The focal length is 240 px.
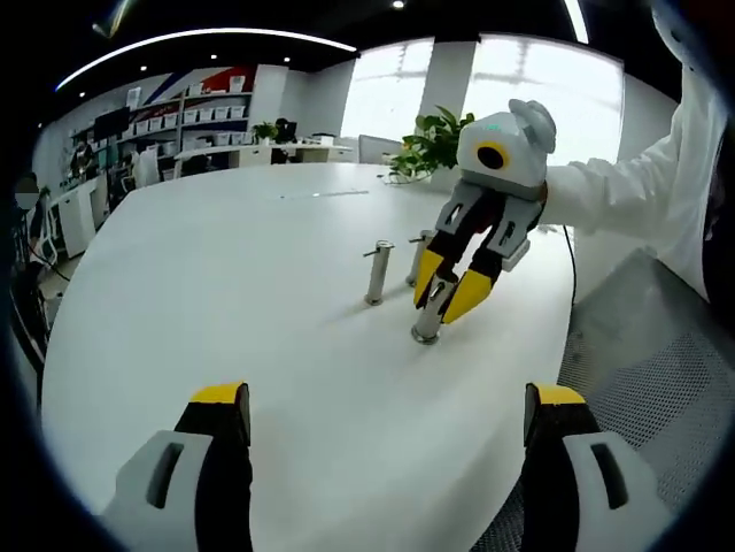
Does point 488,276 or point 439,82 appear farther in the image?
point 439,82

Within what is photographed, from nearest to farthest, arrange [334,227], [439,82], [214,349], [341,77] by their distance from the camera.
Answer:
[214,349], [334,227], [439,82], [341,77]

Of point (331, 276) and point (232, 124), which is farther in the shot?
point (232, 124)

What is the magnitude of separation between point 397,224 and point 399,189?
385 mm

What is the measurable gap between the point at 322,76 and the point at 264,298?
5.842 m

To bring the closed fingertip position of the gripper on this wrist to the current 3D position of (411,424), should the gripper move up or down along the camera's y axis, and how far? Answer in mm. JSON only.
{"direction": "down", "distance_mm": 38}

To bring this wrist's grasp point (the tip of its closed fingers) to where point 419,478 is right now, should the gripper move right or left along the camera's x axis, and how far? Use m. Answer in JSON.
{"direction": "right", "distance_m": 0.019}

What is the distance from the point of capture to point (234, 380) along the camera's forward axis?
139 mm

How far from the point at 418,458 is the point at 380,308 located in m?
0.147

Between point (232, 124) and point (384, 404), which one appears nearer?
point (384, 404)

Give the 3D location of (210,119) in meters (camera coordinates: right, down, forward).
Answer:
(-3.391, -3.184, 3.089)

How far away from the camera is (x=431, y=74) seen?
2.270m

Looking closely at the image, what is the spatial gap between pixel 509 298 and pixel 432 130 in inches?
33.41

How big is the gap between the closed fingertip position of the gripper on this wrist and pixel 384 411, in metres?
0.044

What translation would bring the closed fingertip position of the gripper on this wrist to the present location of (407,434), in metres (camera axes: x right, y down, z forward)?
(0.012, 0.041, 0.019)

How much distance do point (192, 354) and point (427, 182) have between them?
1069mm

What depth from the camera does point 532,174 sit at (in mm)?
151

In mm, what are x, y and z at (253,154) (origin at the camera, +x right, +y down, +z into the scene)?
(-1529, -1487, 2307)

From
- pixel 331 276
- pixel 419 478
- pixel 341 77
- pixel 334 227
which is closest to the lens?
pixel 419 478

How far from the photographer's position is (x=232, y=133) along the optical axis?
3.625 meters

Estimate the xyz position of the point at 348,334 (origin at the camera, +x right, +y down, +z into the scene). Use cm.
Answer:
(-2.9, 4.6, 20.4)

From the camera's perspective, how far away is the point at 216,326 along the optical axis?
174 mm

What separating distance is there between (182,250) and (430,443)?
0.371 metres

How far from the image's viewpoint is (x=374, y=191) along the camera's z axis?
0.684 metres

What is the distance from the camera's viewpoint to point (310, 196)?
1.782 ft

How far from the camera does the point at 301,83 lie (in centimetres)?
398.8

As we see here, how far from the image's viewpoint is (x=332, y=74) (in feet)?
11.781
